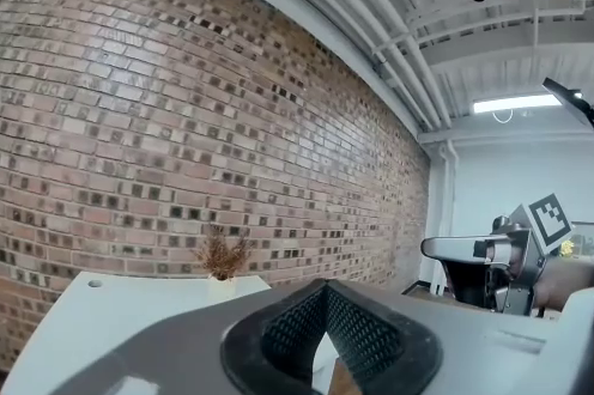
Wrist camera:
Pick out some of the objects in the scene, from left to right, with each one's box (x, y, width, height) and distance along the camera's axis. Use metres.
dried brown plant: [198, 226, 53, 54]; 0.555 m
white vase: [207, 275, 29, 28]; 0.558 m

